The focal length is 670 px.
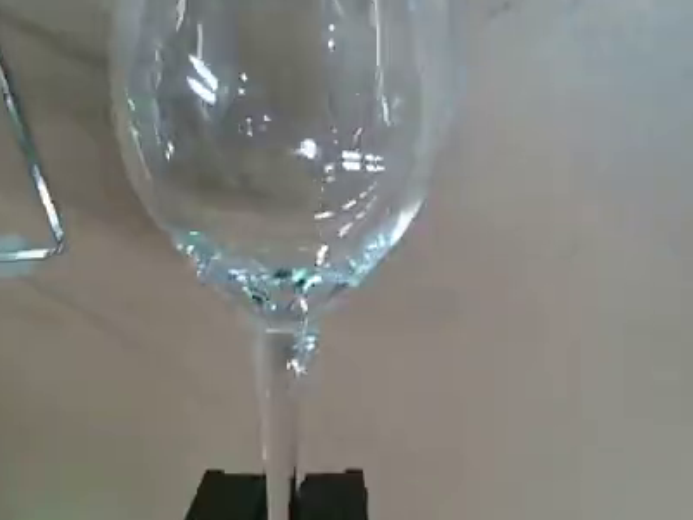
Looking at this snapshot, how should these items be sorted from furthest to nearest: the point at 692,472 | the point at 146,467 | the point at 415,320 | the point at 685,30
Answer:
the point at 146,467 → the point at 692,472 → the point at 415,320 → the point at 685,30

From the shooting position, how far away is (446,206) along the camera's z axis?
402 millimetres

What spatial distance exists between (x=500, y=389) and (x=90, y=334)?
29.3 cm

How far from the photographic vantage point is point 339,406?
1.573 feet

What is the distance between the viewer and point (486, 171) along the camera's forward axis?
1.281 ft

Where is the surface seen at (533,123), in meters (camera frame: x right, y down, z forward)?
(0.102, -0.075, 0.375)

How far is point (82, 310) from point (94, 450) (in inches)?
5.28

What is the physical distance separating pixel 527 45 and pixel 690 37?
0.080 meters

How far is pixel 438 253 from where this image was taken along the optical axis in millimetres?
416

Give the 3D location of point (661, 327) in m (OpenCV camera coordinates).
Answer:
(0.196, 0.043, 0.420)

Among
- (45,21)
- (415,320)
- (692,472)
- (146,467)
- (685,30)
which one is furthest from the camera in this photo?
(146,467)

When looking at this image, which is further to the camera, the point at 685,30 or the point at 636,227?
the point at 636,227

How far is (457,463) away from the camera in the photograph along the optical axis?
1.609 ft

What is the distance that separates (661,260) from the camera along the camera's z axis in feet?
1.314

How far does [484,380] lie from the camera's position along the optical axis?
1.492ft

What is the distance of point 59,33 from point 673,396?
443 millimetres

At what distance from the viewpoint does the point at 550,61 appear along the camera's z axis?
0.360 m

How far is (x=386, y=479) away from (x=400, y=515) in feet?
0.130

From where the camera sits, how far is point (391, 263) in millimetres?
423

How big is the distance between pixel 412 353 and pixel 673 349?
0.542 ft

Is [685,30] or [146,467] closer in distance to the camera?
[685,30]

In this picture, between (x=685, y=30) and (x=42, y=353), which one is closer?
(x=685, y=30)

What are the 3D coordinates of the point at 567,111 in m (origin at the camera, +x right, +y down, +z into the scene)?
(0.120, -0.080, 0.370)
